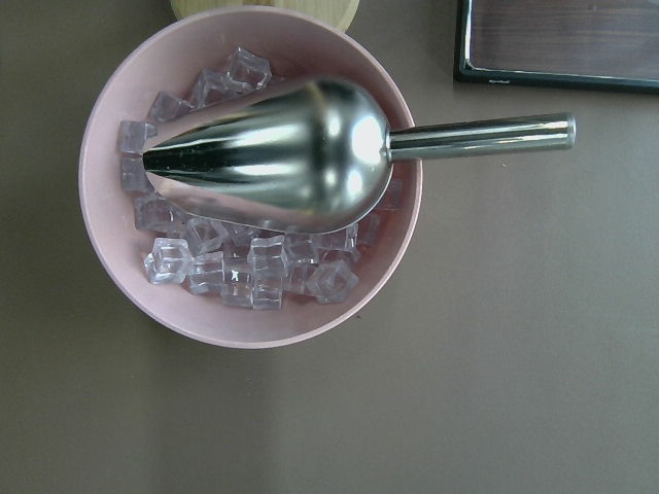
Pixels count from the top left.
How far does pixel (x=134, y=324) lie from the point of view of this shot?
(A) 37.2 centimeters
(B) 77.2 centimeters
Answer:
(A) 37.2 centimeters
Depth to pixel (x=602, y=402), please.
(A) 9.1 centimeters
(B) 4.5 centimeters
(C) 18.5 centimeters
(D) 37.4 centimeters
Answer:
(D) 37.4 centimeters
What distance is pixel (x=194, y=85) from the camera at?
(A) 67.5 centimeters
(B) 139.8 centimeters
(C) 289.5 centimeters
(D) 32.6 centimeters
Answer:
(D) 32.6 centimeters
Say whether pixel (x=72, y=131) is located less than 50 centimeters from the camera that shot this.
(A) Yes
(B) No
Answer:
(A) Yes
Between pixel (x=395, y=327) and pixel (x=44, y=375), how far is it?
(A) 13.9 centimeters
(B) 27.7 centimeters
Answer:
(B) 27.7 centimeters
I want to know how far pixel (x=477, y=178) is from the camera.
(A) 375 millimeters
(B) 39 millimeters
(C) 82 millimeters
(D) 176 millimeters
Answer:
(A) 375 millimeters
